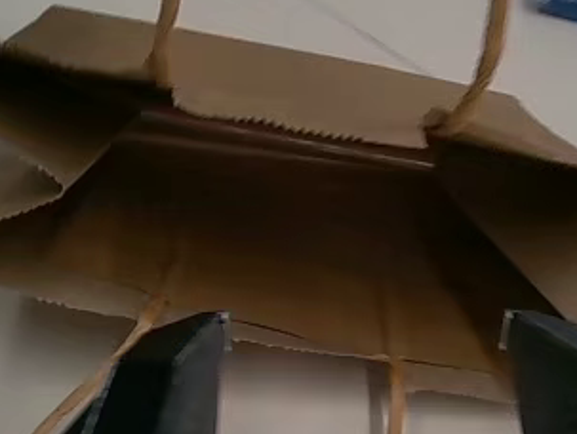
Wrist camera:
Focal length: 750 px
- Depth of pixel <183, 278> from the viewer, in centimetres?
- 22.4 cm
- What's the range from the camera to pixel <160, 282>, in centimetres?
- 21.9 cm
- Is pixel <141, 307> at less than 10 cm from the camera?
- No
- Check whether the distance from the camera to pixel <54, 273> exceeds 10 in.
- No
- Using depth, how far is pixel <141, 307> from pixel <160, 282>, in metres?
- 0.012 m
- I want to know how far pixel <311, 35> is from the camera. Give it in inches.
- 19.0 in
